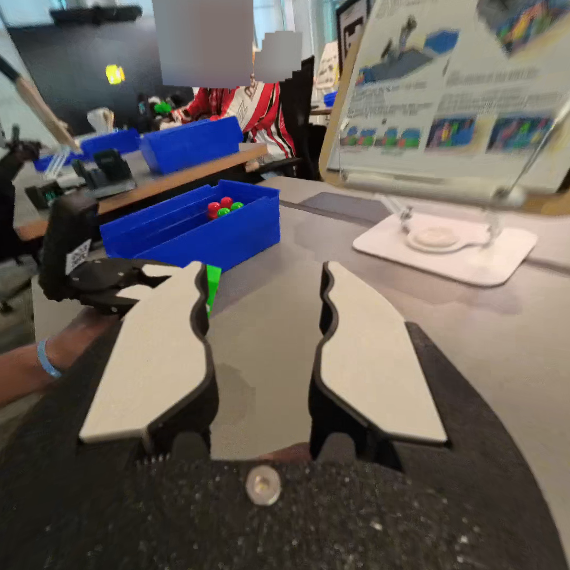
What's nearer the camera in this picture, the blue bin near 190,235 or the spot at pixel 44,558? The spot at pixel 44,558 is closest.
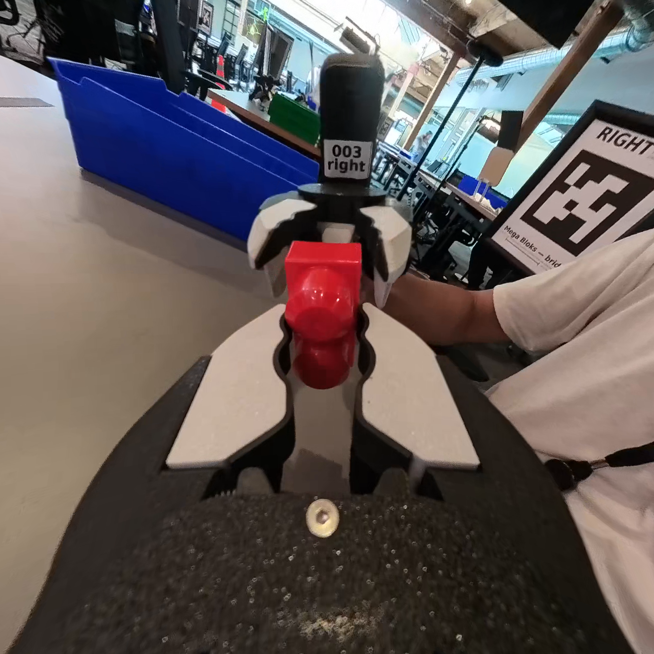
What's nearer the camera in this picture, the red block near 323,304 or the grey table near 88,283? The red block is closest.
